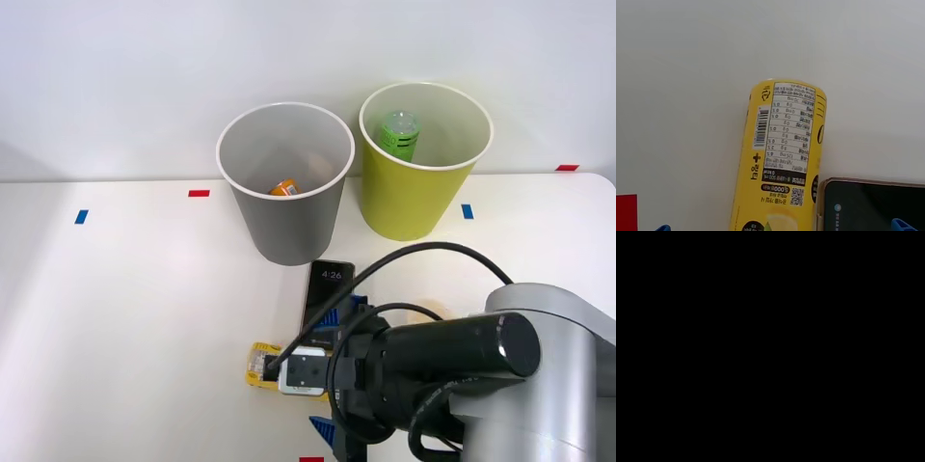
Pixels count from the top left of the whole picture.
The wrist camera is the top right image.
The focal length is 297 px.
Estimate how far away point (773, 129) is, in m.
0.210
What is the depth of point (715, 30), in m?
0.276
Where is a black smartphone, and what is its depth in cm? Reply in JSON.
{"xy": [867, 229], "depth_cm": 24.2}
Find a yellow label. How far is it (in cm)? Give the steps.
Position in the image: (779, 205)
Edges: (735, 190), (815, 200)
Apparent size = sqrt((815 - 735)^2 + (200 - 190)^2) = 81 px
Real size: about 5.8 cm
Distance = focal length * real size / apparent size = 297 * 5.8 / 81 = 21.3 cm
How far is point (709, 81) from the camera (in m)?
0.267
